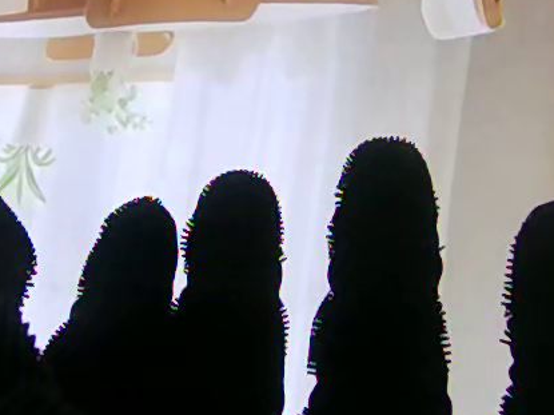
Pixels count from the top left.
The range from the camera to pixel 215,108 is 0.553 metres.
From the look of it, pixel 457,42 is 0.486 metres from the camera.
Comparing pixel 435,150 and pixel 79,216, the more distant object is pixel 79,216.
The estimated depth of pixel 469,282 from the camera is 0.461 metres.
From the viewpoint of this photo, pixel 19,122 is 0.646 metres away.
Pixel 477,42 lies at roughly 0.481 metres from the camera.
